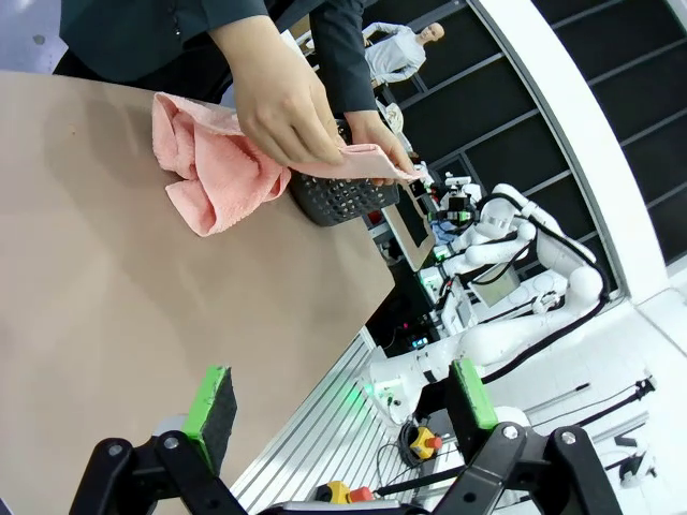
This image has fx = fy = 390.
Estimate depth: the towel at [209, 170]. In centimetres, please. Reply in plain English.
The distance between the lens and the towel at [209, 170] is 56.0 cm.
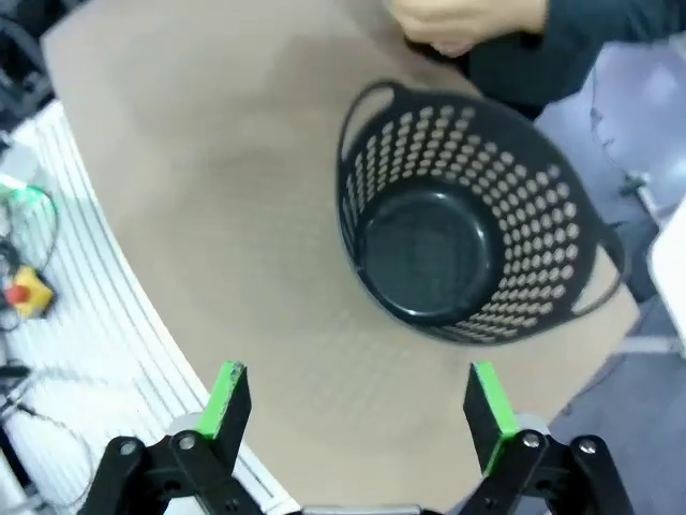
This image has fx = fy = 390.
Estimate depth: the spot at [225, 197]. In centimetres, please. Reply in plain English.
The distance between the lens and the spot at [225, 197] is 52.6 cm.
